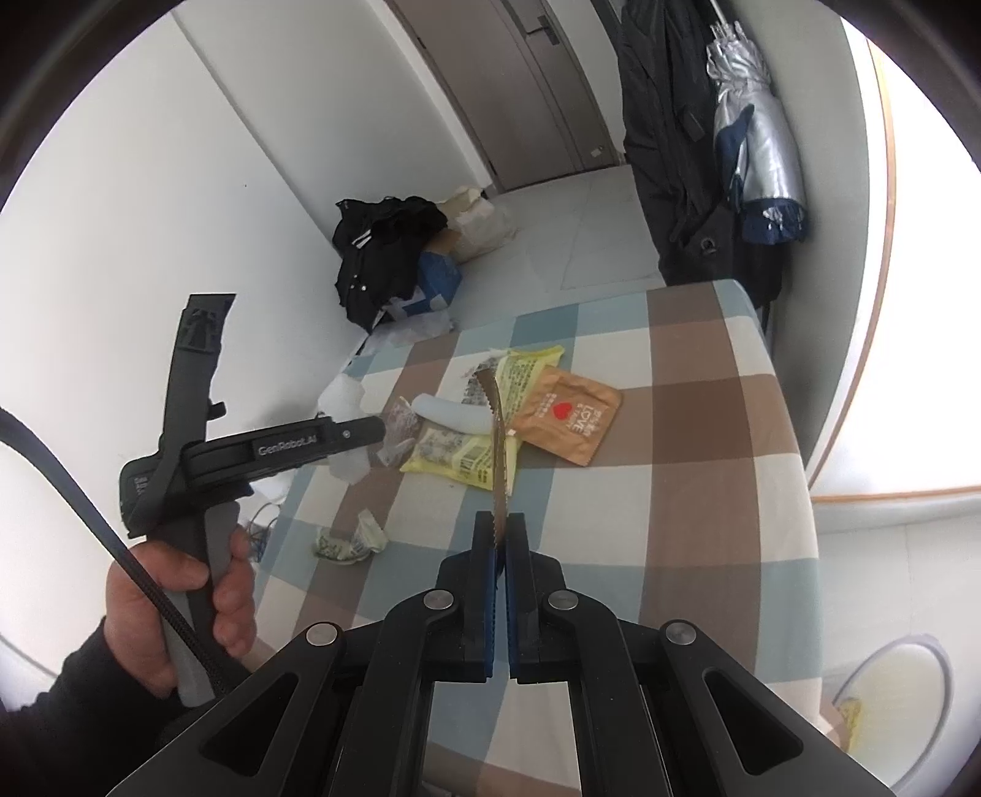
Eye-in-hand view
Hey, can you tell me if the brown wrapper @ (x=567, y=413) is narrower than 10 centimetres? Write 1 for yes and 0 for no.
1
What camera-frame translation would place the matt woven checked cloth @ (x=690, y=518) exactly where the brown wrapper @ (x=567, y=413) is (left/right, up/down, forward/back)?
left: 5.7 centimetres, up: 5.9 centimetres, forward: 7.0 centimetres
